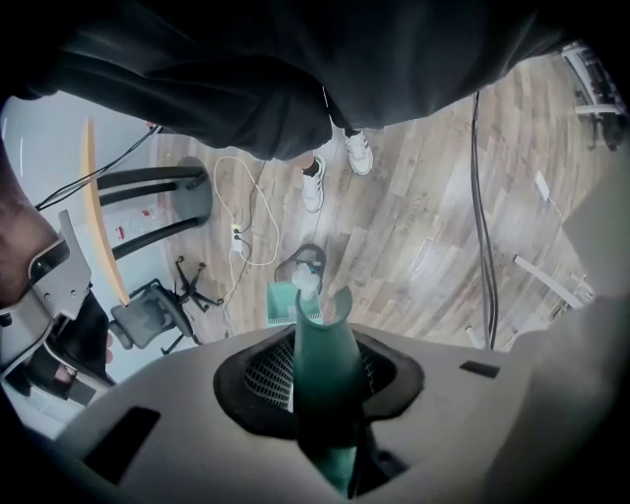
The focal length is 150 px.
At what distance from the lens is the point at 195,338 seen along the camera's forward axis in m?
2.045

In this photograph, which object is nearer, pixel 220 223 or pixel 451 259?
pixel 451 259

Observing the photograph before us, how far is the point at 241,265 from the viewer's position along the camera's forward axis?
42.40 inches

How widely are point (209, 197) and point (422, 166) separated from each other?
4.449 ft

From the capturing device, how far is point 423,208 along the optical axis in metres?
0.676

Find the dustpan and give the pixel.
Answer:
[283,302]

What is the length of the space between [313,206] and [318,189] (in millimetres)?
92

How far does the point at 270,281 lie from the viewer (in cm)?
107.0

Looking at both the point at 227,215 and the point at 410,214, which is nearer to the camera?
the point at 410,214

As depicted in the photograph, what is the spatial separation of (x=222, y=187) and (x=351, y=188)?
83.6 centimetres

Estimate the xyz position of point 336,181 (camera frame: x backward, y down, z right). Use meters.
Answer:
(-0.728, -0.370, 0.105)

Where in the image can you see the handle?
(325,380)

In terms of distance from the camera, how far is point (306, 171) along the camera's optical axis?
0.610 meters

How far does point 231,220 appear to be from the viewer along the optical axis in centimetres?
94.1

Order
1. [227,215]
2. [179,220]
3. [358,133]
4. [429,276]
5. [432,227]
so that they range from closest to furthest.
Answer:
1. [358,133]
2. [432,227]
3. [429,276]
4. [227,215]
5. [179,220]

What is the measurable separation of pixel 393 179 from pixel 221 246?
4.072ft

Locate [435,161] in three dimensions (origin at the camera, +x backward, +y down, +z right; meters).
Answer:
(-0.573, -0.468, 0.618)

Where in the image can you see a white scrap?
(308,283)

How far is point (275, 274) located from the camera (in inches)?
39.57

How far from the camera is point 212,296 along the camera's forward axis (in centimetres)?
136.4

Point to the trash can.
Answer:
(297,261)
